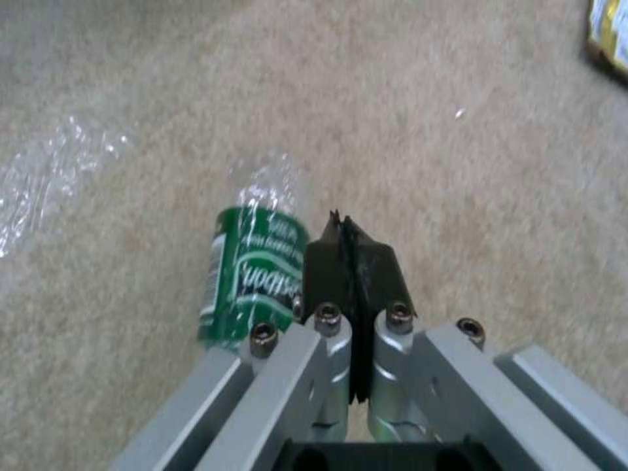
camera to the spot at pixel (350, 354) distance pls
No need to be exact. 9 cm
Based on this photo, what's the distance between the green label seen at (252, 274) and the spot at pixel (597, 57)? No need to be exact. 44 cm
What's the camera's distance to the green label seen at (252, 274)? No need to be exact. 15 cm
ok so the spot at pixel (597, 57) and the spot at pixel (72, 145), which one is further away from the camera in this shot The spot at pixel (597, 57)
